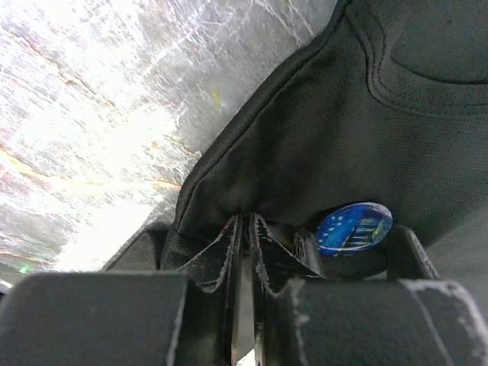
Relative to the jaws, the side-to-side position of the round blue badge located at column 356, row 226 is 0.058 m right.
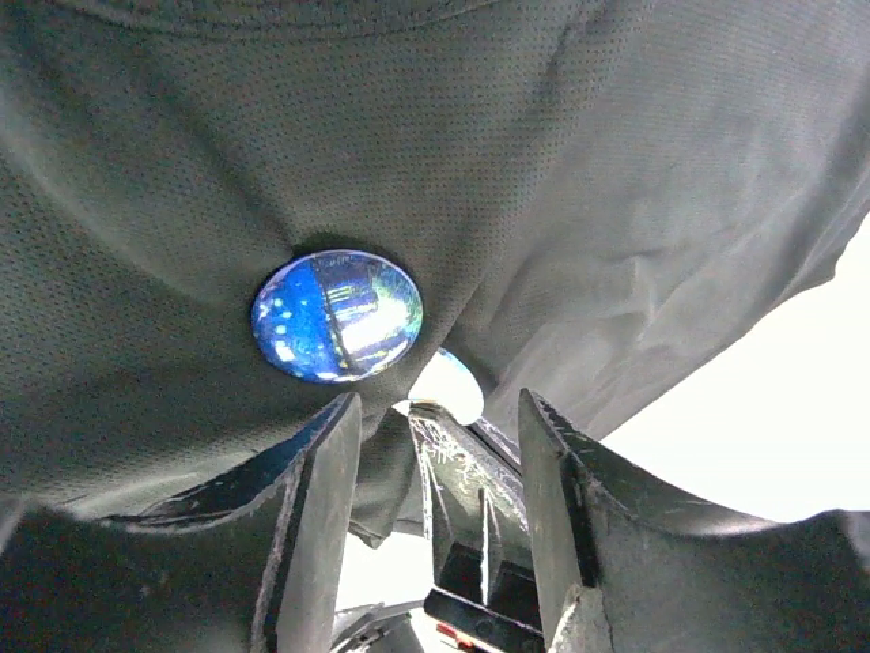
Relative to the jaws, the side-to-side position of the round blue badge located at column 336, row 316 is 0.025 m left.
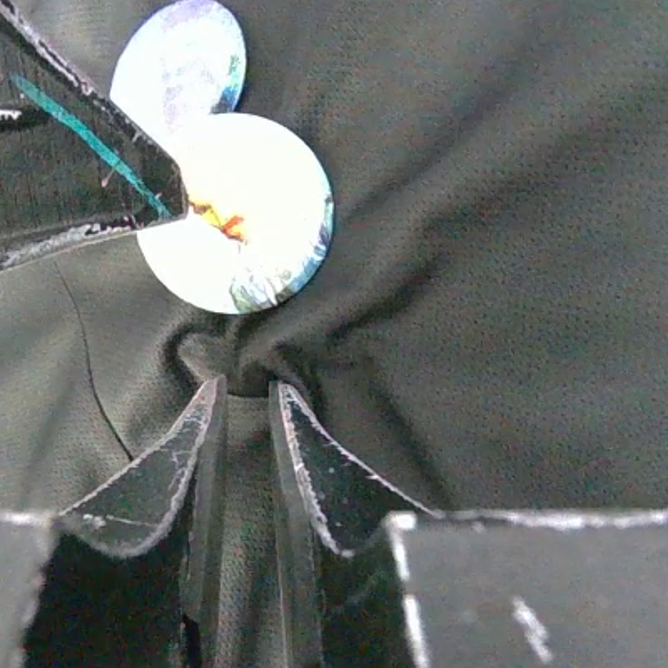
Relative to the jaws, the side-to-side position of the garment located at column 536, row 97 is 0.055 m right.
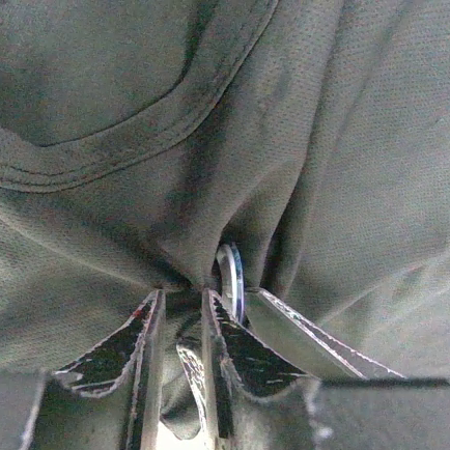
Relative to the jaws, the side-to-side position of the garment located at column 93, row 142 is 0.027 m left.
